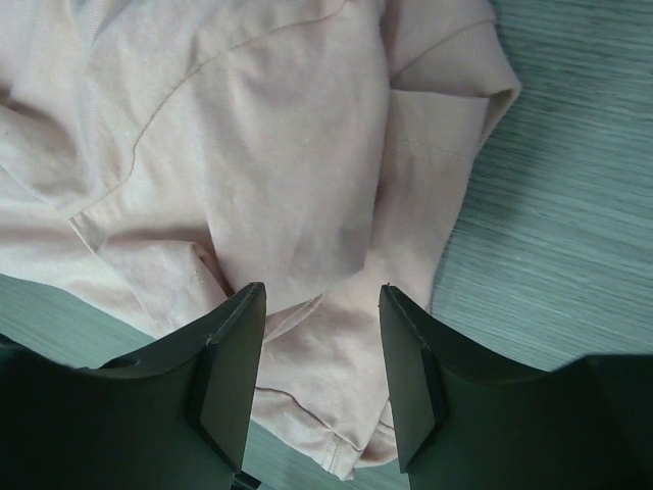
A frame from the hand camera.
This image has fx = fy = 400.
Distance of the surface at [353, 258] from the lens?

6.4 in

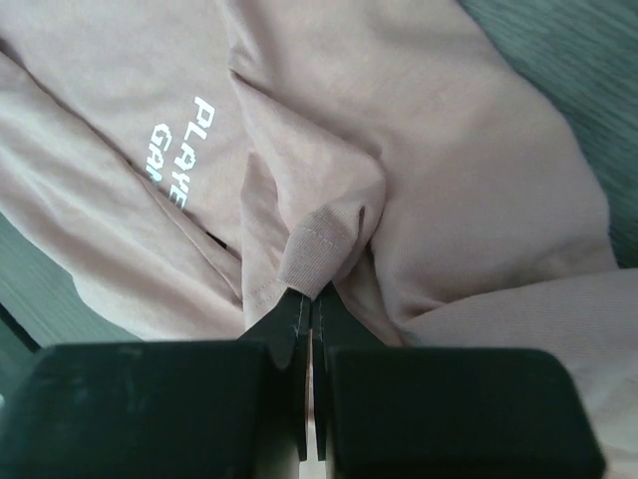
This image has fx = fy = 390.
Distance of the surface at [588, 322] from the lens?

4.4 in

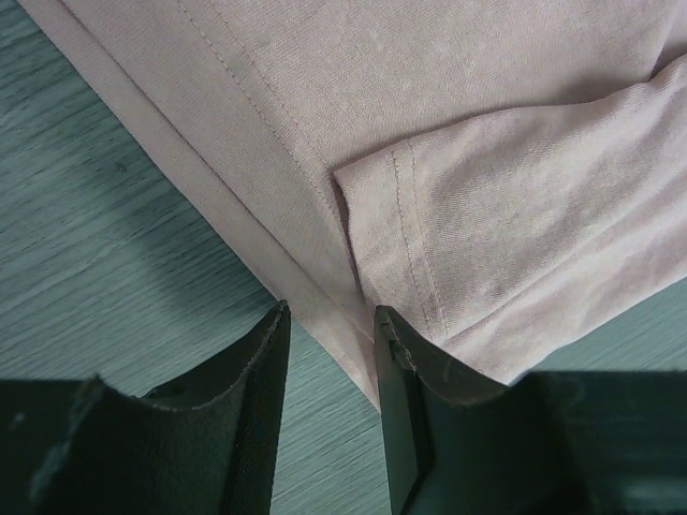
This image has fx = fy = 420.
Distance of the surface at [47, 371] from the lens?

5.3 in

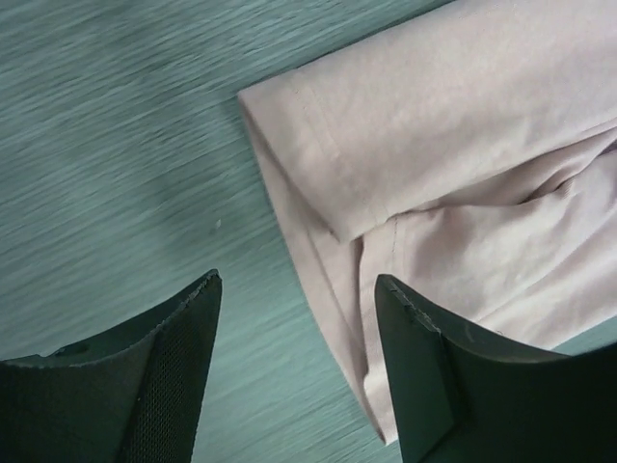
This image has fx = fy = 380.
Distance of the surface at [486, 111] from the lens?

6.9 in

